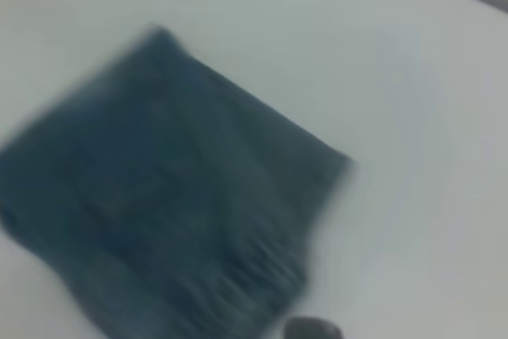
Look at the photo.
Please work out how wide the pants is. Give it in meters.
0.26
Checking: how far is the pants from my camera right now in meters?
0.68
